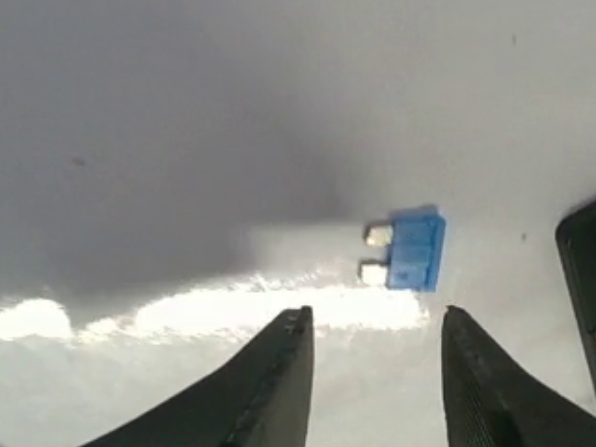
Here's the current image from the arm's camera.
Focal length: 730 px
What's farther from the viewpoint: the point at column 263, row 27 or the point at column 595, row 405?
the point at column 595, row 405

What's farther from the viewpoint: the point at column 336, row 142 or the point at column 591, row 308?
the point at column 591, row 308

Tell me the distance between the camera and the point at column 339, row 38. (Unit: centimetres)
around 15.2 cm

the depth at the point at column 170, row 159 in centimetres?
around 15.1 cm

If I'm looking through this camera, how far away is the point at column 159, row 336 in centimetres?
around 16.5 cm

